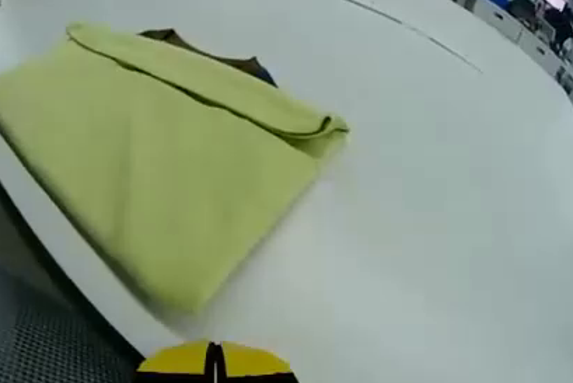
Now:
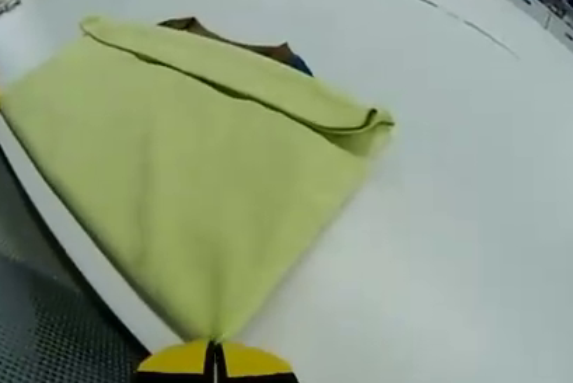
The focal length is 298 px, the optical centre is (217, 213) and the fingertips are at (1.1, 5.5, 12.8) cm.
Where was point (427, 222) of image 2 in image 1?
[378, 219]
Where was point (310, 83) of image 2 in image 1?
[274, 93]
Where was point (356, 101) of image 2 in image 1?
[314, 110]
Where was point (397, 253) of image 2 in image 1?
[347, 246]
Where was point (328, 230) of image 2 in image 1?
[281, 225]
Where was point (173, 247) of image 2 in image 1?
[142, 237]
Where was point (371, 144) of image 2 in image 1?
[326, 147]
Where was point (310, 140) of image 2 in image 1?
[272, 145]
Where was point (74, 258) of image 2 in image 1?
[51, 251]
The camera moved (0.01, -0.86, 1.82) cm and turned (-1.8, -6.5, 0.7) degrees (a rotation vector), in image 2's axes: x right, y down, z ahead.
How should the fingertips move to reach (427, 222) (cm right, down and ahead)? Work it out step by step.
Same point in image 1: (378, 219)
Lens distortion: too large to triangulate
Depth by eye ~ 14.0 cm
Right of the camera ~ 12.2 cm
Down from the camera ~ 0.5 cm
Offset = (right, down, depth) - fingertips = (12.2, 0.5, 14.0) - (1.1, 5.5, 12.8) = (11.1, -5.0, 1.2) cm
Between the fingers? no
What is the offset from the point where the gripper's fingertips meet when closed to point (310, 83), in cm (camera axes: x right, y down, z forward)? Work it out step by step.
Same point in image 1: (274, 93)
Lens distortion: too large to triangulate
Depth by eye ~ 18.8 cm
Right of the camera ~ 6.6 cm
Down from the camera ~ -9.1 cm
Offset = (right, down, depth) - fingertips = (6.6, -9.1, 18.8) - (1.1, 5.5, 12.8) = (5.5, -14.6, 6.0) cm
Between the fingers? no
